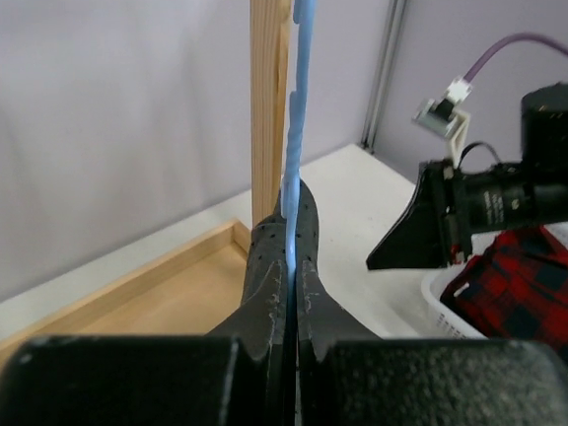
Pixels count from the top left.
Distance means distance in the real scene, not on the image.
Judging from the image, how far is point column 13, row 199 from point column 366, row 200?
66.1 cm
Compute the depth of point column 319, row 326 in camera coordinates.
8.2 cm
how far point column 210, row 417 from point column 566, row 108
34.4 cm
